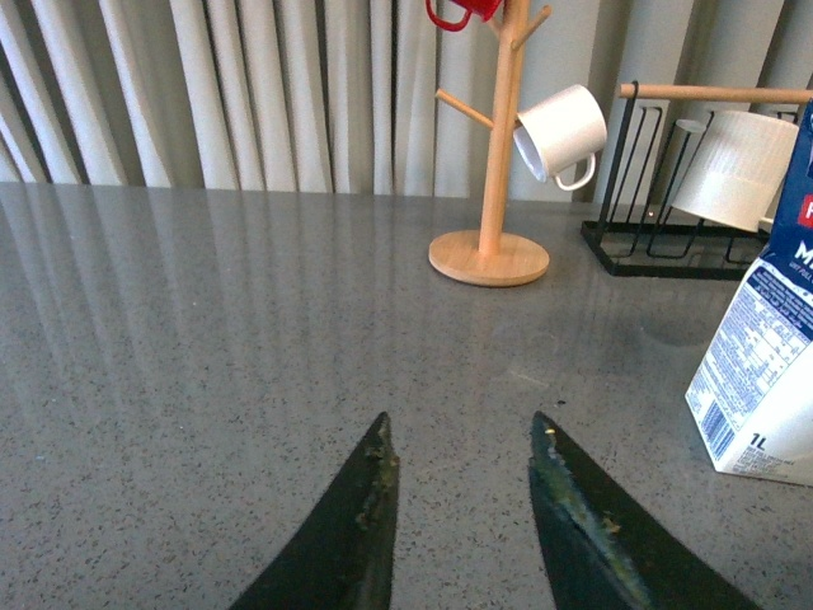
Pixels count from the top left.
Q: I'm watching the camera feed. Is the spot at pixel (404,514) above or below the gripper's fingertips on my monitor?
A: The spot at pixel (404,514) appears below the gripper's fingertips in the picture.
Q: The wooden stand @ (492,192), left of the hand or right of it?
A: The wooden stand @ (492,192)? right.
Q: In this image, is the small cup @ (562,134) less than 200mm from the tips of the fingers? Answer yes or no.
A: No.
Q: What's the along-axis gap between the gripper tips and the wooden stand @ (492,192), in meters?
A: Approximately 0.410m.
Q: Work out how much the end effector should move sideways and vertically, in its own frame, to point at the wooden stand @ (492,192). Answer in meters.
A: Move 0.075m to the right and 0.076m down.
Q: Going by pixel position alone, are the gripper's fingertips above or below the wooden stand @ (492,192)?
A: In the photo, the gripper's fingertips are below the wooden stand @ (492,192).
